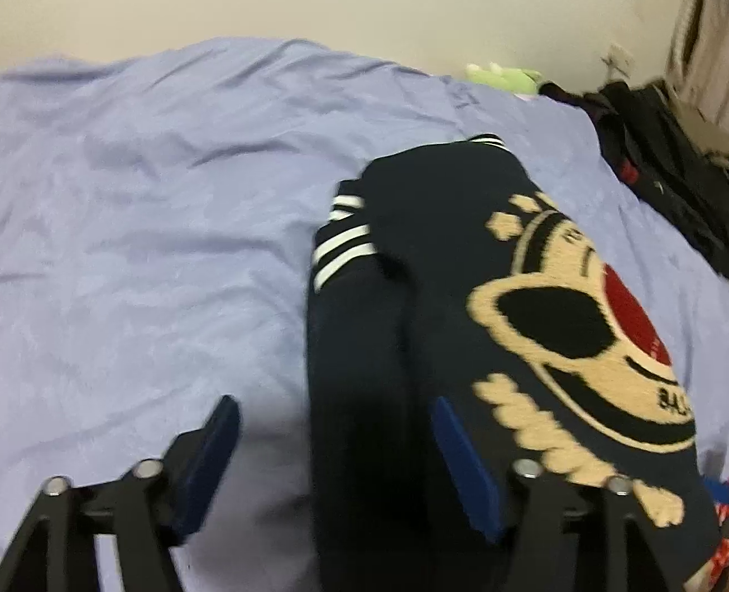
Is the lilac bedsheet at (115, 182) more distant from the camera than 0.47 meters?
Nope
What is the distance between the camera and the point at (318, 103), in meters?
Around 0.335 meters
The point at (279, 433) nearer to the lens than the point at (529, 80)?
Yep
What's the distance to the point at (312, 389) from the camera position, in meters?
Around 0.179 meters
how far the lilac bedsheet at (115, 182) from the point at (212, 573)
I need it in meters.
Around 0.342 meters
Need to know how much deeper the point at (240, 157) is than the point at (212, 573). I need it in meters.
Around 0.157 meters
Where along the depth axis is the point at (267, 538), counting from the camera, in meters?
Around 0.142 meters
